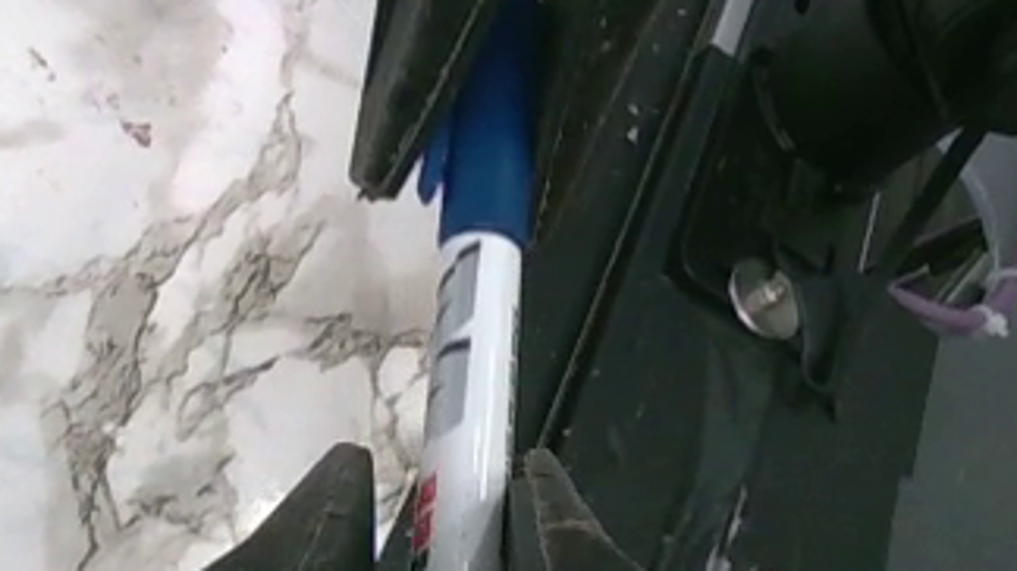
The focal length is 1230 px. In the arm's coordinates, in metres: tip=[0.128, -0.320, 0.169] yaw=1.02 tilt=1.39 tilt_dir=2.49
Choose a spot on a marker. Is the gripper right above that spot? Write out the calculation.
Marker: pixel (481, 161)
Spot straight below the gripper: (442, 480)
Offset right in the picture ≈ -0.004 m
Offset up in the picture ≈ 0.035 m
Picture right, in the arm's axes = (cos(yaw), sin(yaw)) = (cos(1.02), sin(1.02)) = (0.523, 0.852)
Picture up, in the arm's axes = (-sin(yaw), cos(yaw)) = (-0.852, 0.523)
Move = offset right × picture right + offset up × picture up = -0.004 × (0.523, 0.852) + 0.035 × (-0.852, 0.523) = (-0.032, 0.015) m
New position = tip + move = (0.128, -0.320) + (-0.032, 0.015) = (0.096, -0.305) m
Distance to move = √((-0.032)² + 0.015²) = 0.035 m
Lined up (within 0.02 m)? 0.035 ≥ 0.02, so no
